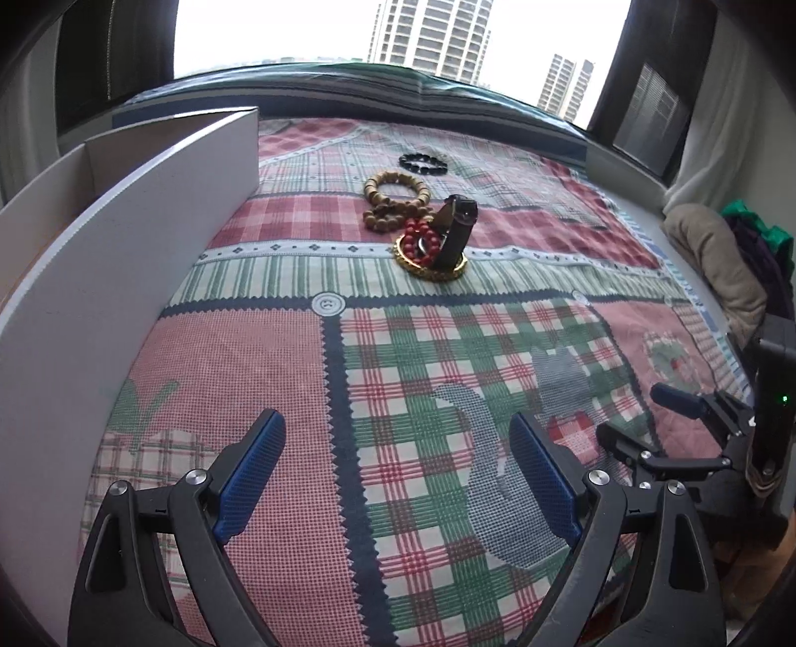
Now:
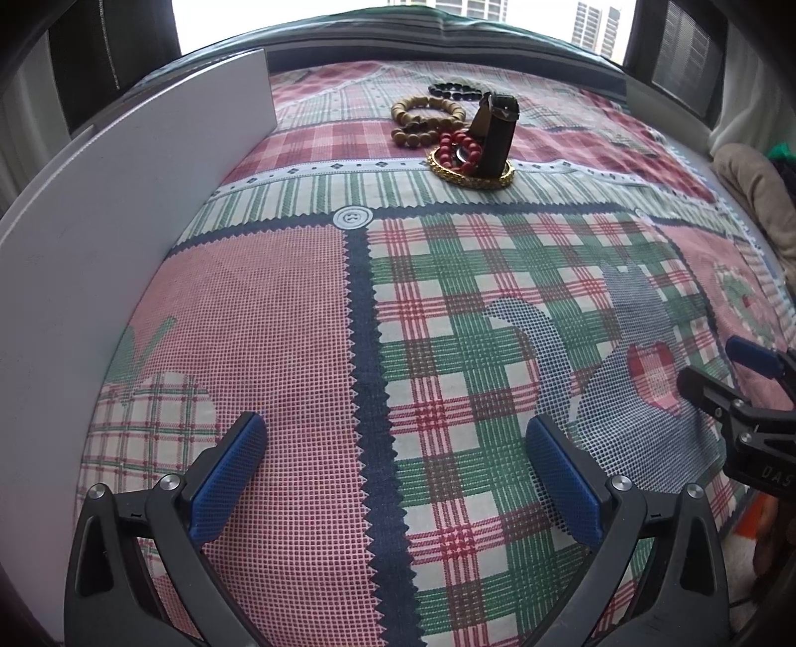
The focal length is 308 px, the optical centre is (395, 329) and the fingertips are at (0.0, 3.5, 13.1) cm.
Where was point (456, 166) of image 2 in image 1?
[417, 257]
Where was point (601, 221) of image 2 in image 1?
[537, 308]
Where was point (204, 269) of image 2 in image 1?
[200, 338]
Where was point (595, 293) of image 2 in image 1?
[523, 376]
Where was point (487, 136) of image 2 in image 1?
[448, 233]
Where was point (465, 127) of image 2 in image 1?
[429, 214]
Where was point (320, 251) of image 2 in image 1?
[301, 334]
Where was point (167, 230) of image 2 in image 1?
[163, 291]
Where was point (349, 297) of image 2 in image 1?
[327, 379]
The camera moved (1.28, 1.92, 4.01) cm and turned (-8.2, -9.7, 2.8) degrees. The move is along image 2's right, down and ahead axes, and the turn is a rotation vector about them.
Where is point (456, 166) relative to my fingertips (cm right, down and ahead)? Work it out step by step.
Match in image 1: (417, 257)
Lens distortion: too large to triangulate
Depth ≈ 19.6 cm
Right of the camera ≈ 4.4 cm
Down from the camera ≈ -11.7 cm
Offset = (right, down, depth) - fingertips = (4.4, -11.7, 19.6) - (0.0, 3.5, 13.1) = (4.4, -15.2, 6.5) cm
Between the fingers? no
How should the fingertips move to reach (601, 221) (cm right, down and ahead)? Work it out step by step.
Match in image 1: (537, 308)
Lens distortion: too large to triangulate
Depth ≈ 17.5 cm
Right of the camera ≈ 14.8 cm
Down from the camera ≈ -7.7 cm
Offset = (right, down, depth) - fingertips = (14.8, -7.7, 17.5) - (0.0, 3.5, 13.1) = (14.8, -11.2, 4.4) cm
Between the fingers? no
